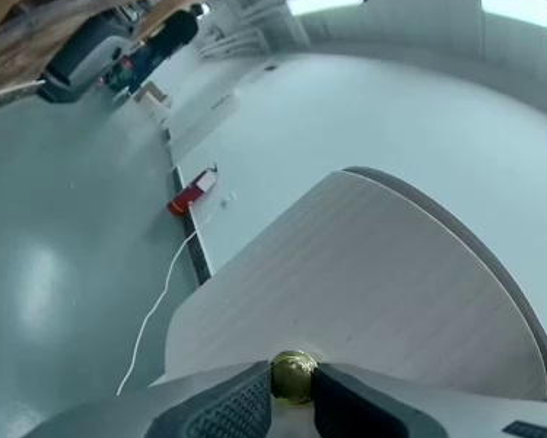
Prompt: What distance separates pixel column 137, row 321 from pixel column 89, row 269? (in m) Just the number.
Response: 0.265

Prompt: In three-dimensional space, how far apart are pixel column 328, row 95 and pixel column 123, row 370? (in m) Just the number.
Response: 2.020

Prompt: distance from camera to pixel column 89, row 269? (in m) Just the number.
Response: 0.676

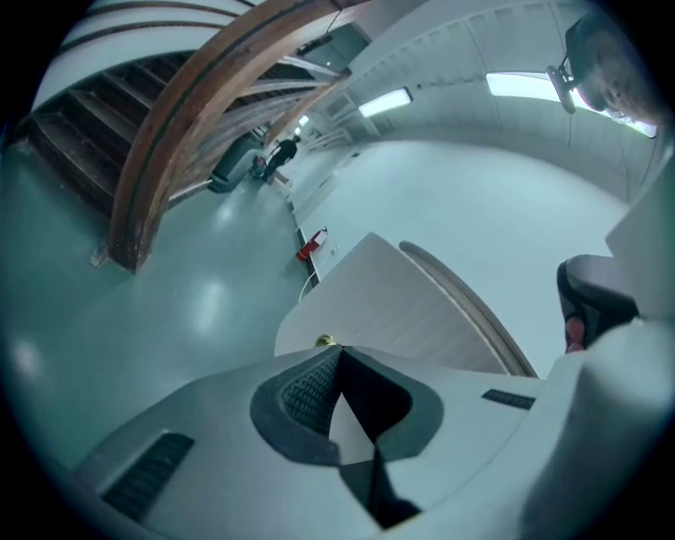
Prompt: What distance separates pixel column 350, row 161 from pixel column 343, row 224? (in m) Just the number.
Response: 1.658

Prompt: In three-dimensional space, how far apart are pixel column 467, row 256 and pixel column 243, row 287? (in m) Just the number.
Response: 1.346

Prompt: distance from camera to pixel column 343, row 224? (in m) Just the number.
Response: 1.732

